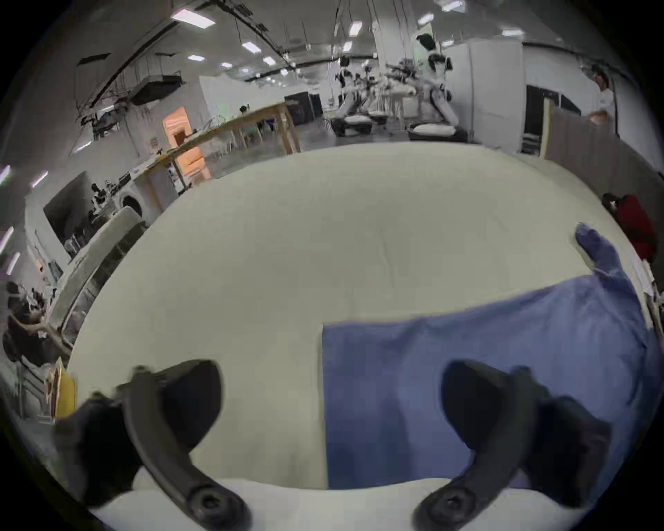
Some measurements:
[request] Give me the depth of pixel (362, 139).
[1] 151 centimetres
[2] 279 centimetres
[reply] [2]
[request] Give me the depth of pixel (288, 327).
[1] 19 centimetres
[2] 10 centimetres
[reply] [1]
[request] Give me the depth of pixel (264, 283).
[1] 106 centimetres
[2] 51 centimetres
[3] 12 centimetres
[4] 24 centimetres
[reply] [4]
